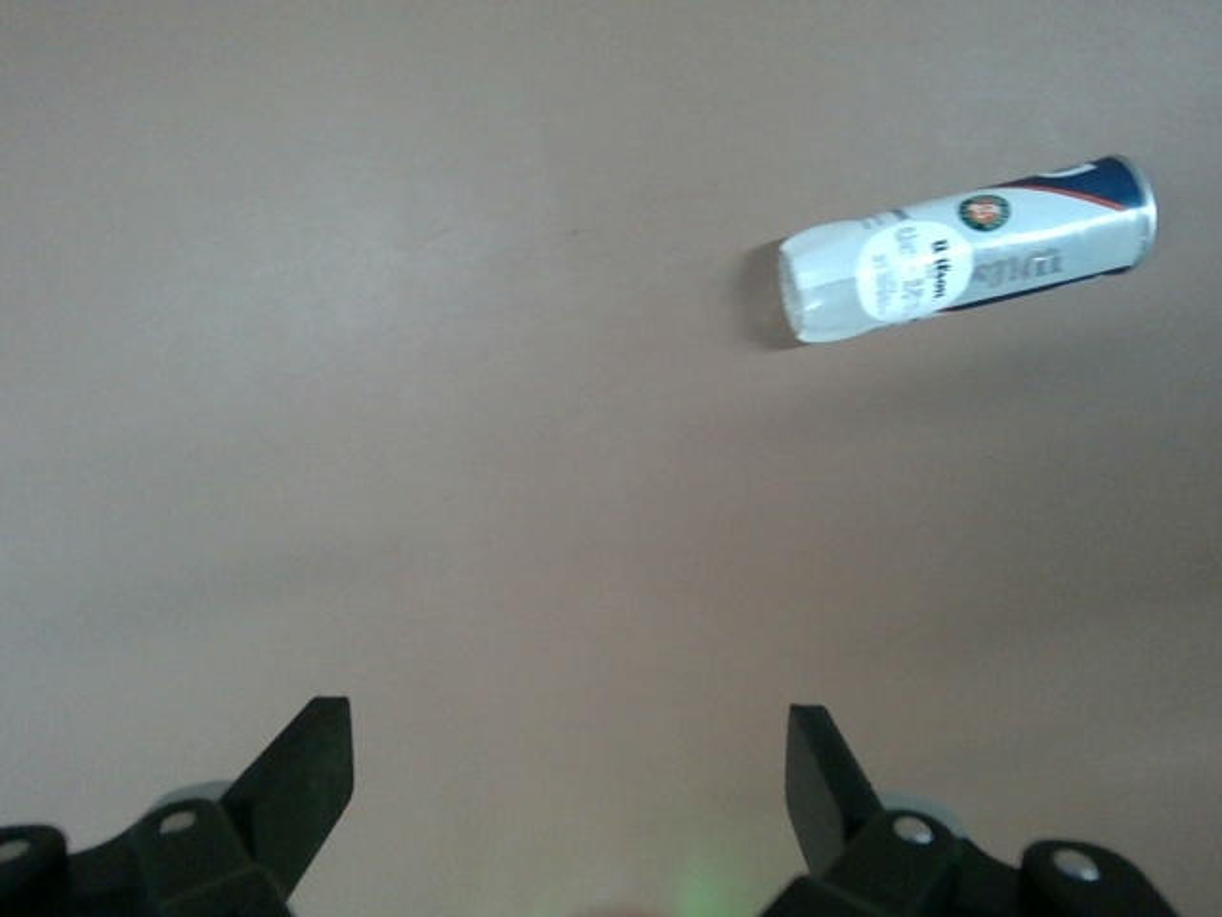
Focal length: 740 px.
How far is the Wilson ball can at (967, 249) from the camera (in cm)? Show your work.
True span ≈ 6.9 cm
Edge pixels: (955, 195), (981, 305)
Span in pixels = √((981 − 955)² + (305 − 195)²) = 113 px
Distance = focal length × true span ÷ span in pixels = 740 × 6.9 ÷ 113 = 45.2 cm
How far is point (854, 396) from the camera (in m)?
0.544
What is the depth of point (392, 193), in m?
0.517
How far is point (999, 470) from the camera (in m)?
0.555
